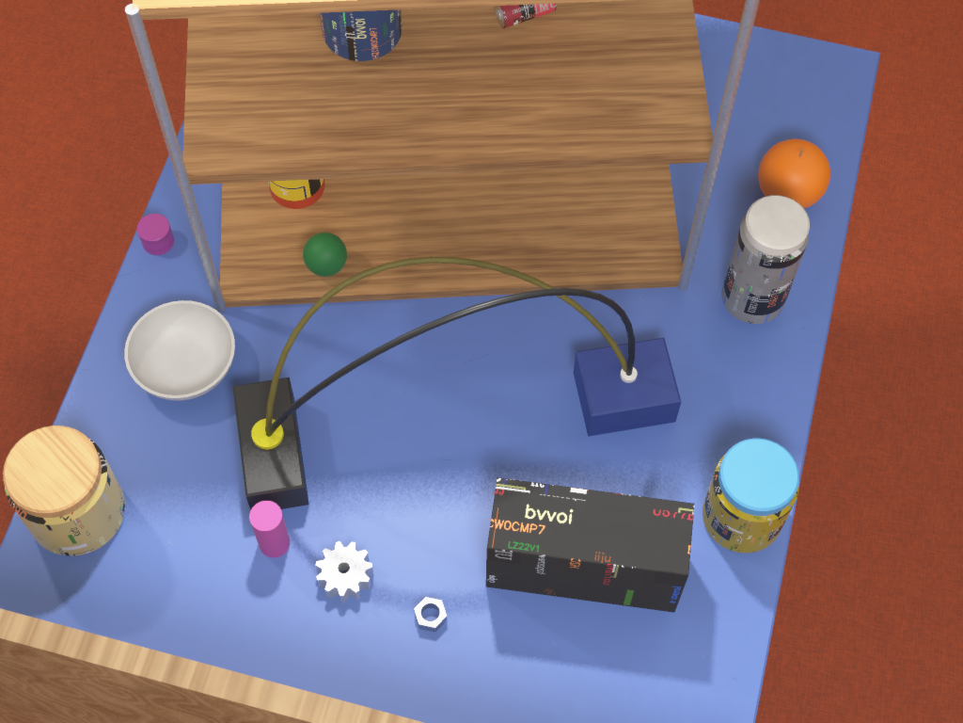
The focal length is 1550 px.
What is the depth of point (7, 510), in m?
2.282
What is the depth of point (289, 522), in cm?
141.4
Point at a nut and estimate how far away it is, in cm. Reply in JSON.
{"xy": [430, 604], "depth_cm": 137.0}
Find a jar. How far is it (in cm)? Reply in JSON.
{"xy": [63, 490], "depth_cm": 131.5}
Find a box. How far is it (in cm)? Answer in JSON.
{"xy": [589, 544], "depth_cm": 129.9}
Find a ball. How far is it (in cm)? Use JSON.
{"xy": [324, 254], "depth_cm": 148.2}
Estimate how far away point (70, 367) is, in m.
2.389
